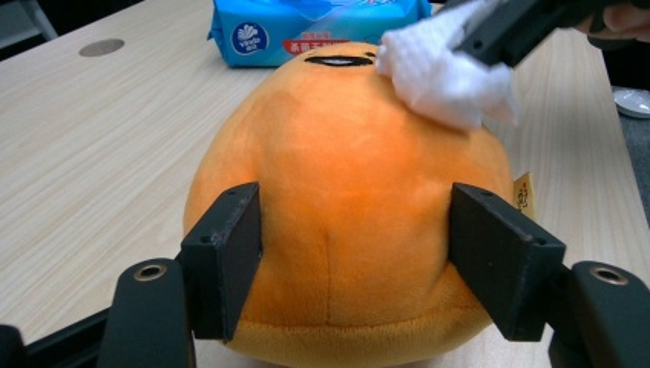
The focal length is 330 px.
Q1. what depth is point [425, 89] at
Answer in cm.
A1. 10.1 cm.

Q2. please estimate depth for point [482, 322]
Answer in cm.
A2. 9.0 cm.

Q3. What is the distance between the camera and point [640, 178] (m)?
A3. 1.048 m.

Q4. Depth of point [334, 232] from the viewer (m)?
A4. 0.083 m.

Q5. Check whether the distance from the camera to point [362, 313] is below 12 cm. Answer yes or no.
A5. Yes.

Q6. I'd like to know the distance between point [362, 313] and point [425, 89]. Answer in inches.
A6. 2.6 in.

